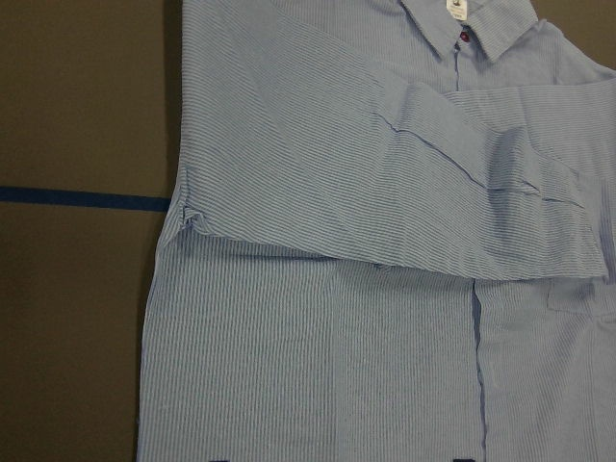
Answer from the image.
* **the spot at (249,271) camera range:** 31.8 centimeters
* **the spot at (154,207) camera range:** 30.6 centimeters
* **the spot at (350,163) camera range:** 36.6 centimeters
